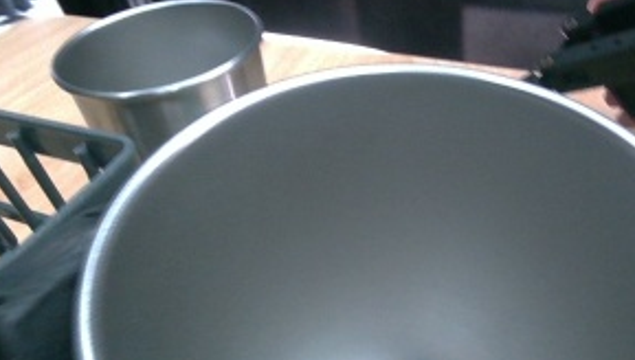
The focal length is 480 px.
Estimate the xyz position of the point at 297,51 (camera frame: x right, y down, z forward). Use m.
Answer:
(-0.014, -0.095, 0.358)

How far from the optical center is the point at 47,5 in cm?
213.1

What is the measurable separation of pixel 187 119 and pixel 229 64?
0.94 inches

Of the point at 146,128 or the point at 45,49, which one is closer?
the point at 146,128

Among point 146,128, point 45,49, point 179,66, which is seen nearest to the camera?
point 146,128

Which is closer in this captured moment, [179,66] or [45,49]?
[179,66]

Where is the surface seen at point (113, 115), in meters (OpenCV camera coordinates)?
(-0.067, -0.021, 0.161)

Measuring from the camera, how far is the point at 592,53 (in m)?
0.194

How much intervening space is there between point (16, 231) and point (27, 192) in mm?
30

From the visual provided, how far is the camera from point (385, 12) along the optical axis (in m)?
1.179

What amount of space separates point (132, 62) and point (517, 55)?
42.03 inches

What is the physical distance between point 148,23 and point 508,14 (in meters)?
1.017

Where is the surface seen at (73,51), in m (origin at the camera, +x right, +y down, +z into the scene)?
(-0.094, -0.050, 0.192)

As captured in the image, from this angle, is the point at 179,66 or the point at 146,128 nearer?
the point at 146,128

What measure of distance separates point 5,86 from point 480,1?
974mm

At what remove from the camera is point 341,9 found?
4.055ft

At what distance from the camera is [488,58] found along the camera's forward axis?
113.2 cm

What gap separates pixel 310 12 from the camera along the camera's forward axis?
1.290 m

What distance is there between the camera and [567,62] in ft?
0.669

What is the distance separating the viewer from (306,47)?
36.1 centimetres

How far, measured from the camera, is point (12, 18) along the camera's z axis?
83.50 inches

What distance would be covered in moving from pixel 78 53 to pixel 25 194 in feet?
0.348

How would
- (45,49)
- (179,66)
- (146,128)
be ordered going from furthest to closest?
(45,49) > (179,66) > (146,128)
